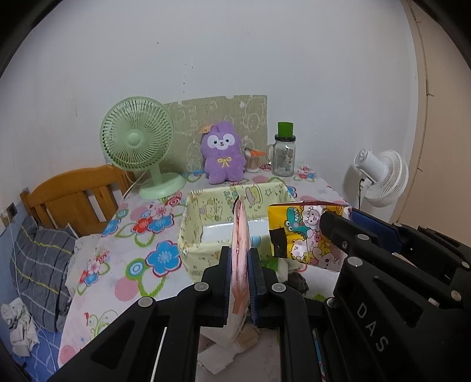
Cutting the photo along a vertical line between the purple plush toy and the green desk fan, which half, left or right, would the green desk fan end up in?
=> left
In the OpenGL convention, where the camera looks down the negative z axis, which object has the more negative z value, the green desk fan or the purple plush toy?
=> the purple plush toy
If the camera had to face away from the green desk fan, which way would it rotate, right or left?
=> right
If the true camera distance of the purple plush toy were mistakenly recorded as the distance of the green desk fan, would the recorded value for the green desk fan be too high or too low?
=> too high
